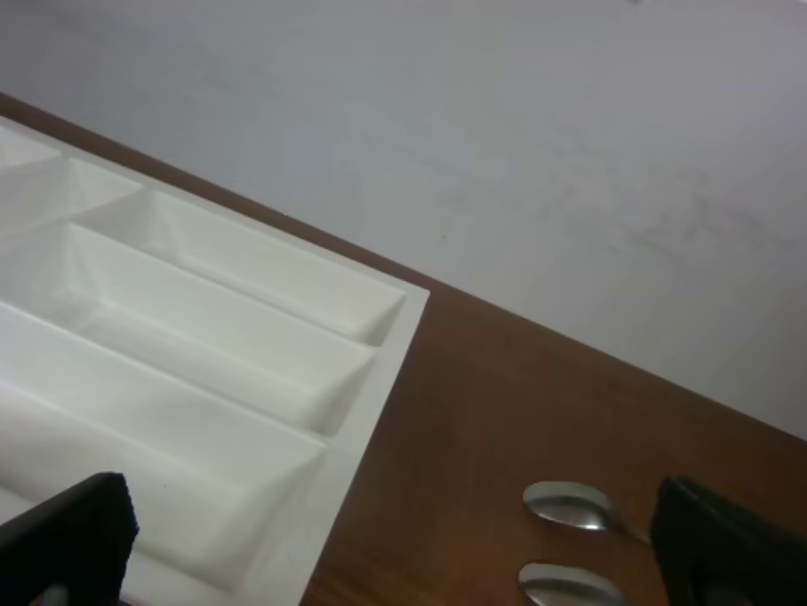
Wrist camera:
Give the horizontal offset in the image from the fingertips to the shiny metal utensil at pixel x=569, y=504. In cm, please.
12.3 cm to the right to line up with the shiny metal utensil at pixel x=569, y=504.
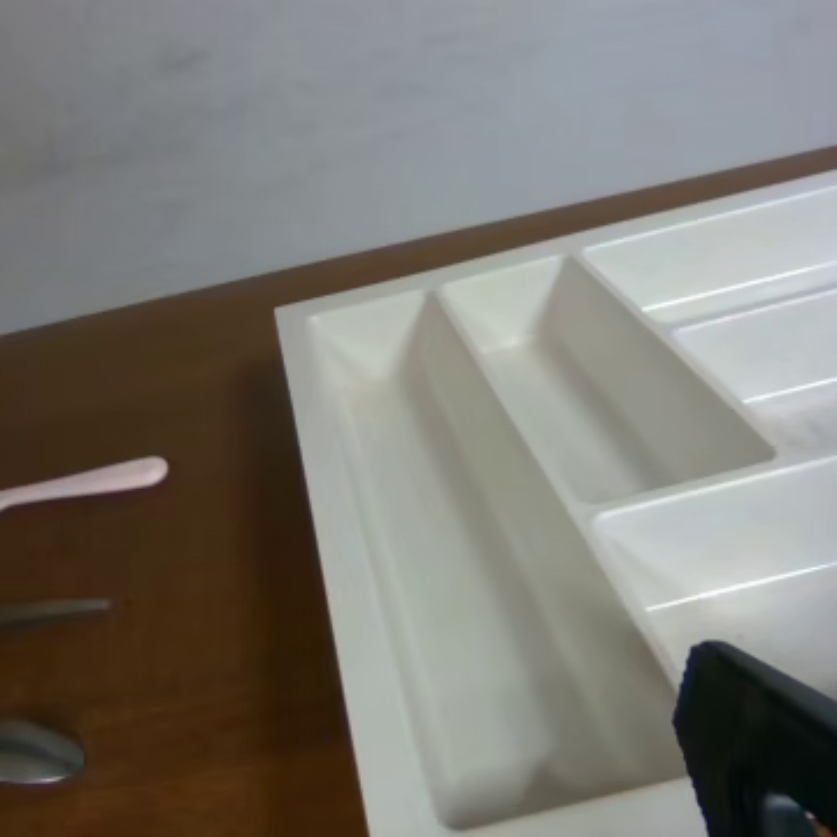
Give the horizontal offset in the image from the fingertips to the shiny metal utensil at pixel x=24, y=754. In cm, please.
11.3 cm to the left to line up with the shiny metal utensil at pixel x=24, y=754.
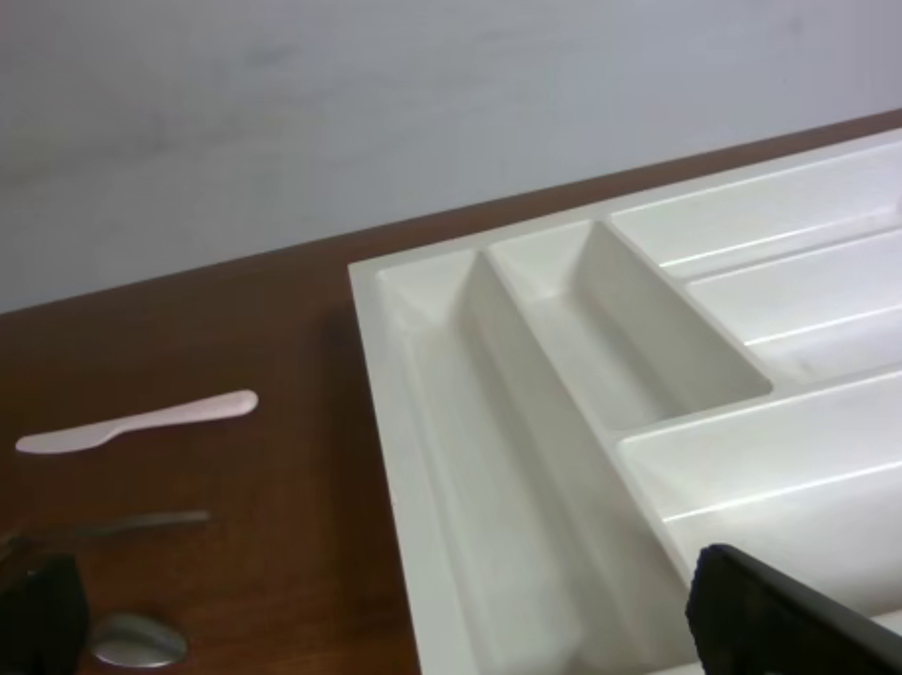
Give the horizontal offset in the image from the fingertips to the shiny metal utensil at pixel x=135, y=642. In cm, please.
11.3 cm to the left to line up with the shiny metal utensil at pixel x=135, y=642.
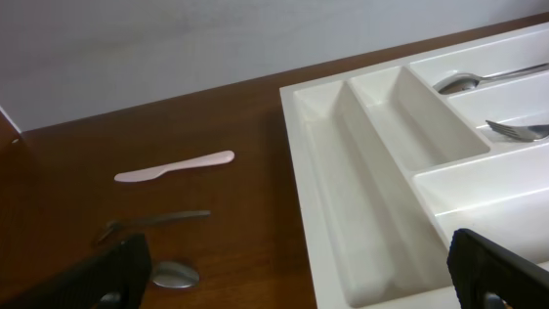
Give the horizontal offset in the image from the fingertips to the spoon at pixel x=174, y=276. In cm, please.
11.3 cm to the left to line up with the spoon at pixel x=174, y=276.
